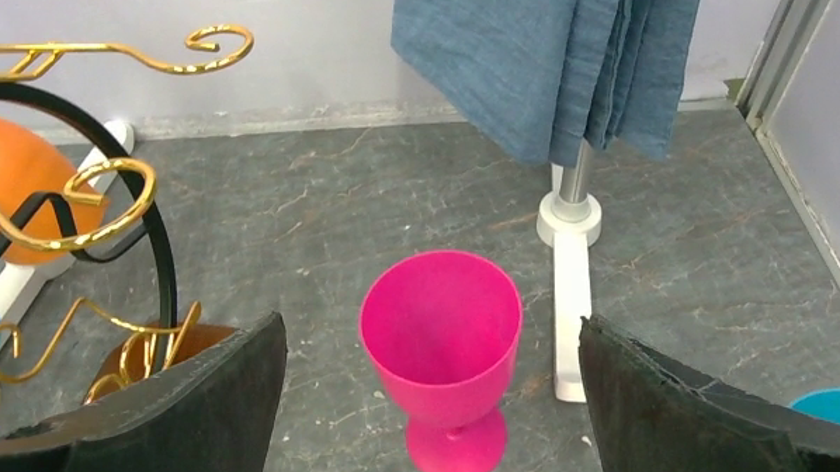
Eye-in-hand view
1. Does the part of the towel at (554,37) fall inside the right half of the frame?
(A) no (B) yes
B
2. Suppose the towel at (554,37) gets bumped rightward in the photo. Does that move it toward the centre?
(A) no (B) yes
A
